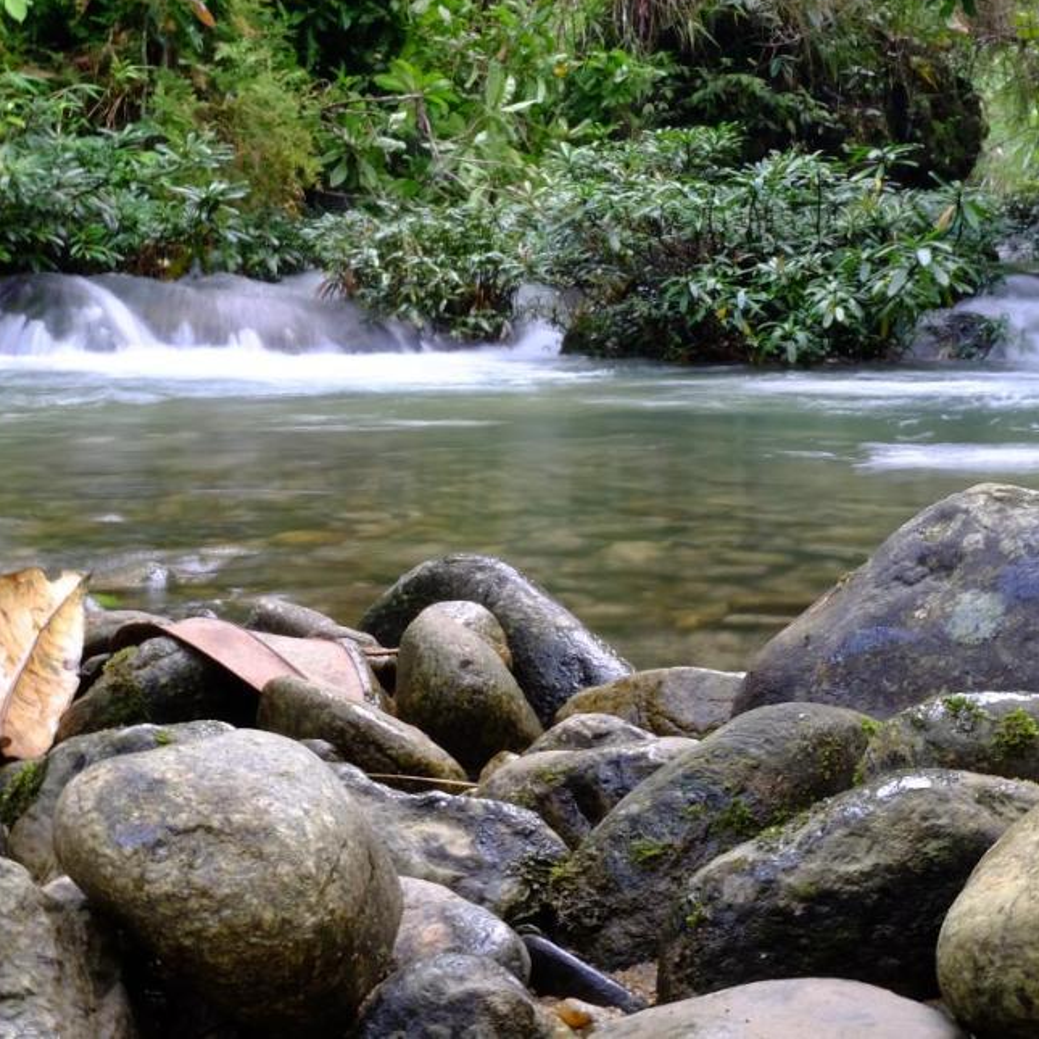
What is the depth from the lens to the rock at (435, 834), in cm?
219.3
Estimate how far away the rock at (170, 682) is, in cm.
273.0
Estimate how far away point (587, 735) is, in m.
2.686
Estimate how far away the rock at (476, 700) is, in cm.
287.1
